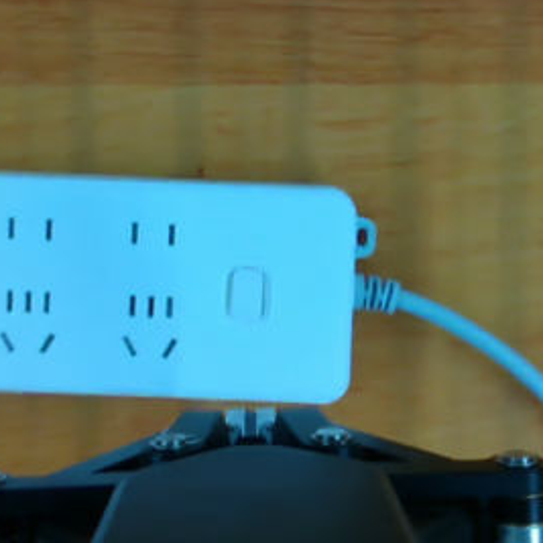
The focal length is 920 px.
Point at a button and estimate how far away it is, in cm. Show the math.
Position in the image: (247, 281)
Edges: (248, 269), (248, 322)
Apparent size = 322 - 269 = 53 px
Actual size ≈ 1.8 cm
Depth = focal length * actual size / apparent size = 920 * 1.8 / 53 = 31.2 cm
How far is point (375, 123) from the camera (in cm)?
33.4
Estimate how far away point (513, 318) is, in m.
0.34
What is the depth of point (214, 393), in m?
0.31
